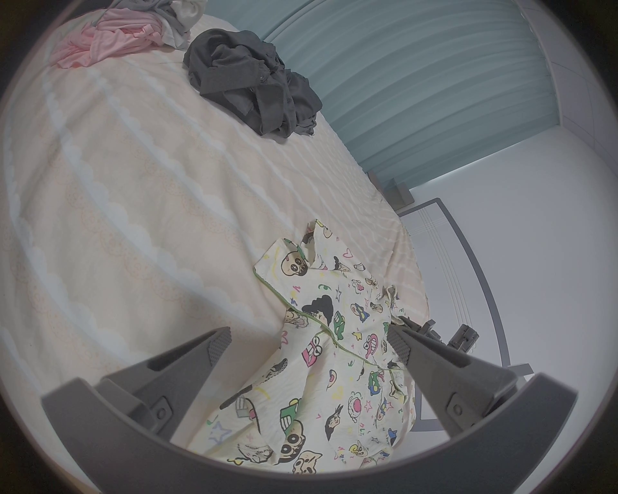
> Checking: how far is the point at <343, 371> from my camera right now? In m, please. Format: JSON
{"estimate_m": 0.213}
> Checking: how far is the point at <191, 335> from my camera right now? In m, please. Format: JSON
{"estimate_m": 0.108}
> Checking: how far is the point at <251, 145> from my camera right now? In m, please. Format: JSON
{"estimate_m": 0.247}
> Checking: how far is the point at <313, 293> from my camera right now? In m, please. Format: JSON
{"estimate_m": 0.224}
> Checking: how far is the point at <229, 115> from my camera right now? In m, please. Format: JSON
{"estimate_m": 0.226}
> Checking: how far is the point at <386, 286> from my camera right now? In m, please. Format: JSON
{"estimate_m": 0.500}
